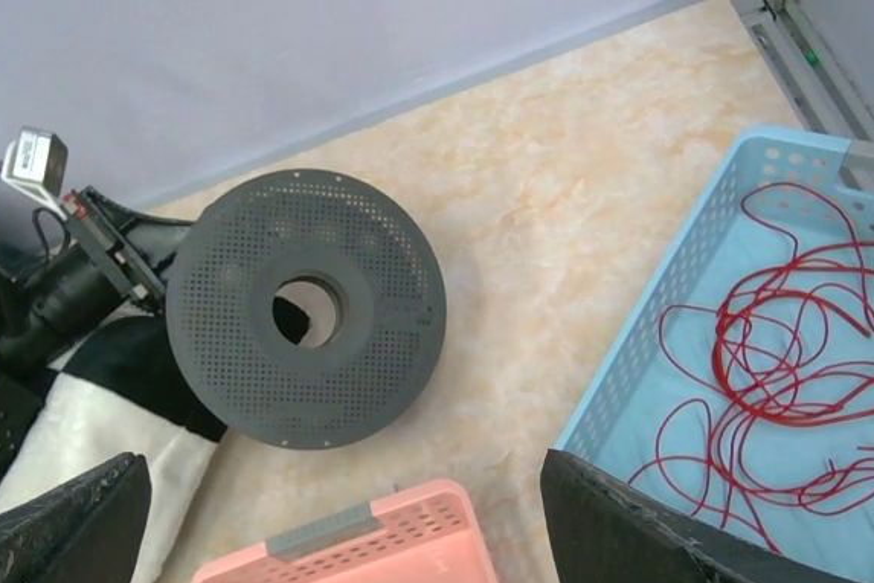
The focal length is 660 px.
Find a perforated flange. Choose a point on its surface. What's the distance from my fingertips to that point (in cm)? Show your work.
Where the fingertips would meet: at (344, 462), depth ~ 14.9 cm
Perforated flange: at (301, 225), depth ~ 46.3 cm
Forward = object depth - fingertip depth = 46.3 - 14.9 = 31.4 cm
Right of the fingertips ~ -3.9 cm
Down from the fingertips ~ -12.3 cm
Distance = sqrt(forward**2 + right**2 + down**2) = sqrt(31.4**2 + (-3.9)**2 + (-12.3)**2) = 33.9 cm
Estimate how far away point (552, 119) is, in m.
0.623
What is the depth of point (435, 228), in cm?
62.0
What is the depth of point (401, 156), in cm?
67.5
